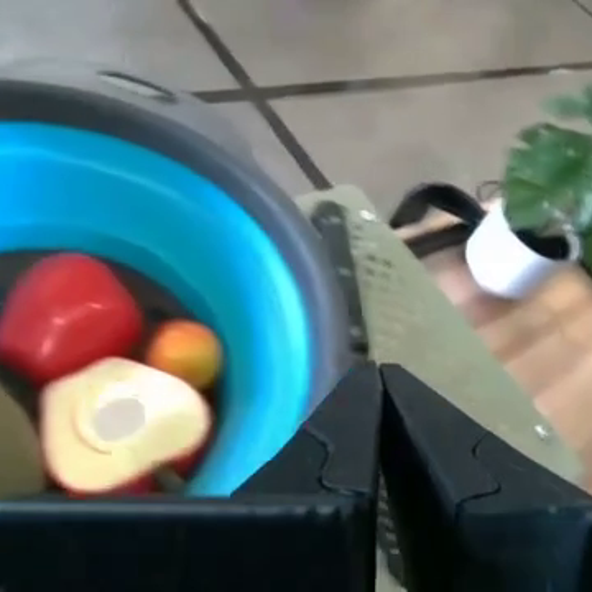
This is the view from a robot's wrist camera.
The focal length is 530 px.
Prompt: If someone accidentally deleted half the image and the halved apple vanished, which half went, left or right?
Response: left

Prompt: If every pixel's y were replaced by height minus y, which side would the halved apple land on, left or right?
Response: left

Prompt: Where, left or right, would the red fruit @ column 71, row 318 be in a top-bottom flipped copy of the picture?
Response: left

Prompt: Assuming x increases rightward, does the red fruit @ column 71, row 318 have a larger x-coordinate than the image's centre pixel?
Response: no

